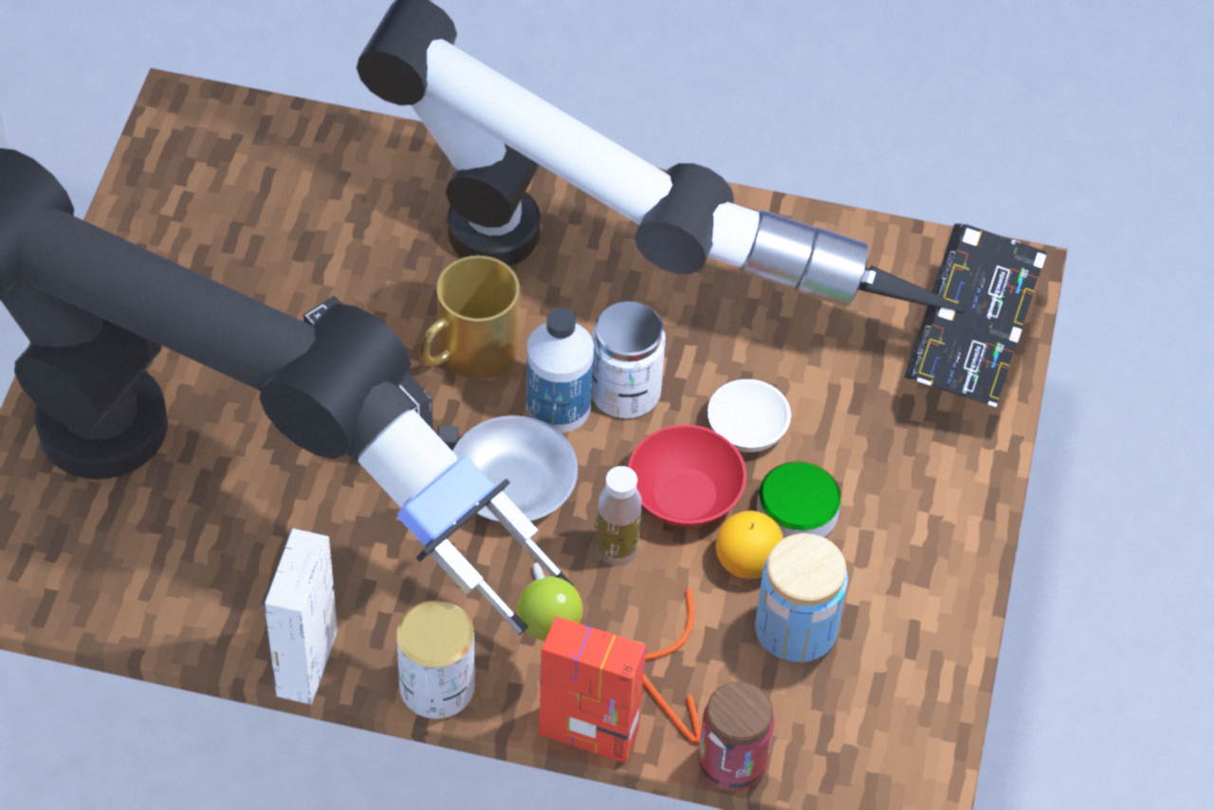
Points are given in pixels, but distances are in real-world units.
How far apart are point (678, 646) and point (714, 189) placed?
0.465m

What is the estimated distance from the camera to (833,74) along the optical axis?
449.0 cm

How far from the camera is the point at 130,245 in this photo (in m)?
2.678

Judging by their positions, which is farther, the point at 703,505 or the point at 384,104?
the point at 384,104

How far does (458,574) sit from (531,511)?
22.2 centimetres

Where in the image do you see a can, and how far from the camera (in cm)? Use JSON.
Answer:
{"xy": [435, 659], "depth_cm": 262.6}

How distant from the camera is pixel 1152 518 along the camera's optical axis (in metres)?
4.011

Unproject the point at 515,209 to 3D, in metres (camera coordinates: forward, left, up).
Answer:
(2.966, 0.098, 0.211)

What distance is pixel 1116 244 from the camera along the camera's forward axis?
4304 millimetres

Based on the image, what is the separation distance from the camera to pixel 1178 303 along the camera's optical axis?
4.241 metres

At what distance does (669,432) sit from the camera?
9.435ft

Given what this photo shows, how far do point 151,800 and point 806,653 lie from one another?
128.1 cm

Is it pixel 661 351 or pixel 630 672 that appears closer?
pixel 630 672

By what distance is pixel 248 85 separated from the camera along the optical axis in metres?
4.433

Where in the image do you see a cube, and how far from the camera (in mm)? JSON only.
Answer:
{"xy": [449, 435], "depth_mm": 2883}

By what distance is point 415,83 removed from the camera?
2844mm

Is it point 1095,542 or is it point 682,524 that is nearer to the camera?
point 682,524

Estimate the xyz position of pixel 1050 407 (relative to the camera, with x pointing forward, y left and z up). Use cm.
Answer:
(411.9, -66.2, -0.4)

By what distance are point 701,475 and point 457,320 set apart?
302mm
